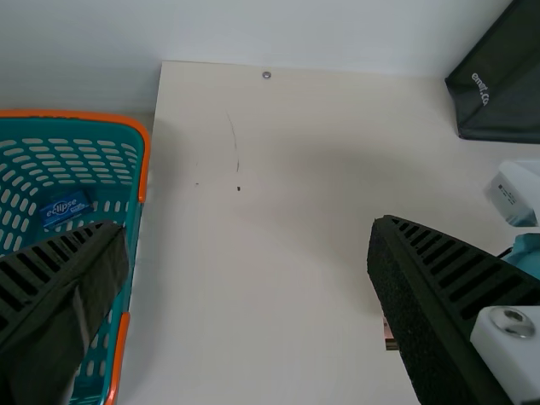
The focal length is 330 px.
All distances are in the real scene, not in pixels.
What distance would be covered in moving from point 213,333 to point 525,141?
0.617 meters

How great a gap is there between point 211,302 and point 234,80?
350mm

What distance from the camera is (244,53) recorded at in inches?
21.16

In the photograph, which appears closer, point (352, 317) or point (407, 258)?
point (407, 258)

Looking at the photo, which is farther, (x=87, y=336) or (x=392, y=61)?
(x=392, y=61)

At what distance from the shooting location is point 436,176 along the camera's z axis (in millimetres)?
520

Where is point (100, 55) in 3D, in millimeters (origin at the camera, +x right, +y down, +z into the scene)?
(-269, -233, 521)

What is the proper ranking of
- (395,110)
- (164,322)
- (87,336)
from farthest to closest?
(395,110)
(164,322)
(87,336)

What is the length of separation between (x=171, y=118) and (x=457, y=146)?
0.469 m

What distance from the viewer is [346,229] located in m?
0.465

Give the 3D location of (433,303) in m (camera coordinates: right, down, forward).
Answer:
(0.037, 0.023, 0.076)

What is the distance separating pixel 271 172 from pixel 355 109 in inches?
7.57

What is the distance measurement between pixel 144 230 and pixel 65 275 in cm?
36.9

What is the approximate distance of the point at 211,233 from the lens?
0.443m

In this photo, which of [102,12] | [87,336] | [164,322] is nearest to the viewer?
[87,336]

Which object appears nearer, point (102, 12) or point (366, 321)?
point (366, 321)

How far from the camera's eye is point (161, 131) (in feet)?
1.612

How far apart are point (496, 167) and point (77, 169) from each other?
688 mm

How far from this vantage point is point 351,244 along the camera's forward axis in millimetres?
457

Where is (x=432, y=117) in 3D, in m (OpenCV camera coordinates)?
(0.283, -0.149, 0.574)

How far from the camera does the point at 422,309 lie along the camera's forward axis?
7.5 cm

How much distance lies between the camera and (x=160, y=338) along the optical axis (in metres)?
0.390

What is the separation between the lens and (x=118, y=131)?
17.69 inches
